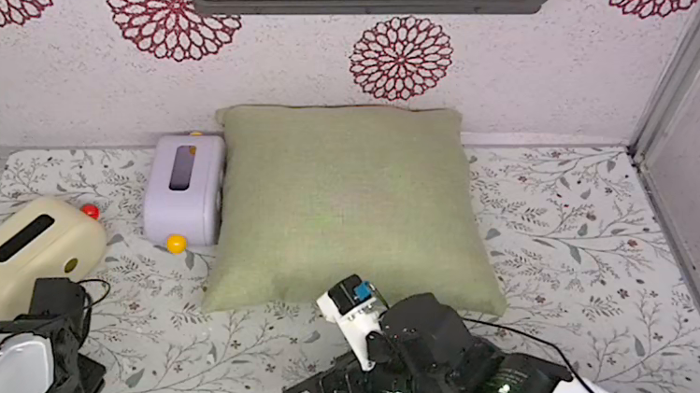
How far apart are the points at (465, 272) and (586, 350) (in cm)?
21.8
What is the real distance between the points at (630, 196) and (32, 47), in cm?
101.8
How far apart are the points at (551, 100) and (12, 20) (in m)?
0.911
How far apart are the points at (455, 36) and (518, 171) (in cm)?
26.8
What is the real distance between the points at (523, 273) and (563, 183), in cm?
22.1
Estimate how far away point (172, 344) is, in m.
0.994
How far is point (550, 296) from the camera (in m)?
1.052
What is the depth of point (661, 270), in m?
1.083
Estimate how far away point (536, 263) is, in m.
1.091
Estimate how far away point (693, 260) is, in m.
1.148
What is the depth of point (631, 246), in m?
1.108
